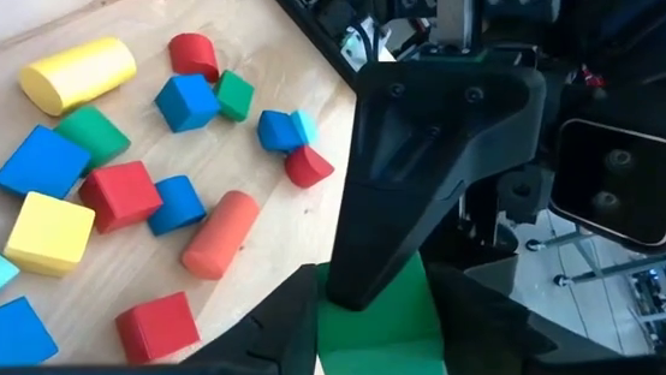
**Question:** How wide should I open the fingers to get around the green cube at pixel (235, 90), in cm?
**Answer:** 3.1 cm

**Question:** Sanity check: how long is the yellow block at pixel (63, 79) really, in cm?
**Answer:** 6.4 cm

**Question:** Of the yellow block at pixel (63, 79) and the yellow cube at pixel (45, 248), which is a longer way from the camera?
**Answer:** The yellow block

